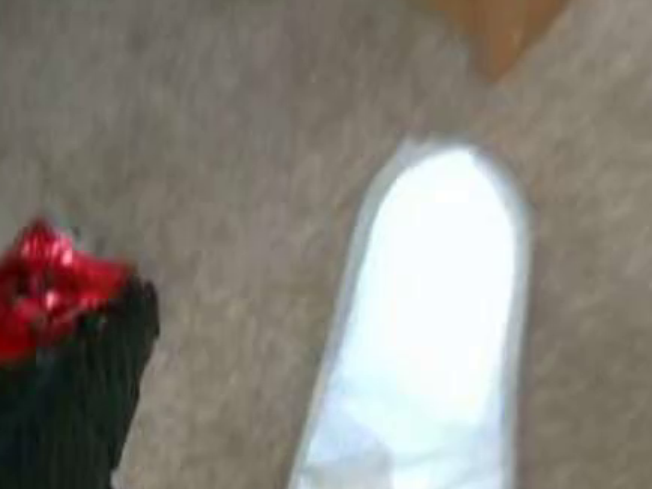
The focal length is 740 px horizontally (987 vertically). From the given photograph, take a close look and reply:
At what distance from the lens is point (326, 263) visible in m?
0.369

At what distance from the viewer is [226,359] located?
353mm

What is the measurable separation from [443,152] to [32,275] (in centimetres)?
19.3

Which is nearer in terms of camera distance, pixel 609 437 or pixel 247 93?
pixel 609 437

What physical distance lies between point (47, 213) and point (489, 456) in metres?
0.259

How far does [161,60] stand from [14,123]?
0.088 metres

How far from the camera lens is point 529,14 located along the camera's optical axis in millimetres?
399

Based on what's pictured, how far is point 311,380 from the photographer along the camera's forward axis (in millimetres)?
340

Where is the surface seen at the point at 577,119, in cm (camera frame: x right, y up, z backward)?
(13.6, 5.1, -38.6)

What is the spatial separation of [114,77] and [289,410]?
0.204 meters

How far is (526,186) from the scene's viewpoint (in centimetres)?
37.1

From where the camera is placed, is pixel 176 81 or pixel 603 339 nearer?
pixel 603 339

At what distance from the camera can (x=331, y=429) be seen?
0.964 ft

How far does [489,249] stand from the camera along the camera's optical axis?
0.324 m

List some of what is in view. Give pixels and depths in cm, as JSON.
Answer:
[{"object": "slipper", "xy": [412, 476], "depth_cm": 27.6}]

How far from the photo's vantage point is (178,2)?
18.62 inches

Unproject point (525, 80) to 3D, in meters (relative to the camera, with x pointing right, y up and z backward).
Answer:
(0.112, 0.069, -0.404)
